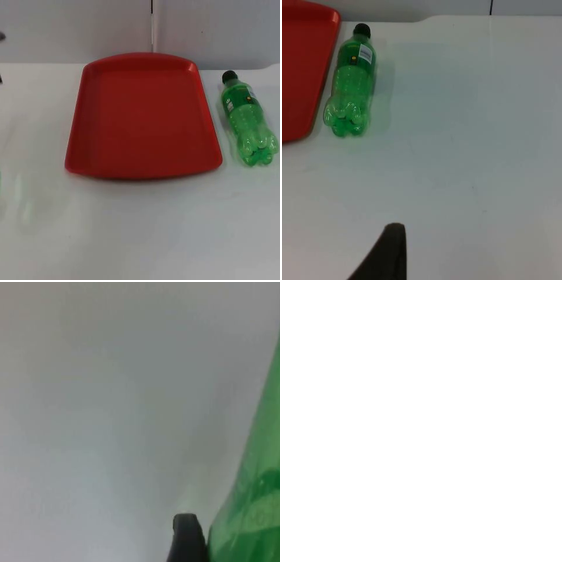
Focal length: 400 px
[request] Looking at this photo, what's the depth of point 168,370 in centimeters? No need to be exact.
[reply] 19 centimeters.
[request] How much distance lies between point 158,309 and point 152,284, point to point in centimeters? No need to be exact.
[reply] 1 centimeter.
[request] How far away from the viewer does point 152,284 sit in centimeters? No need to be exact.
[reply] 18 centimeters.
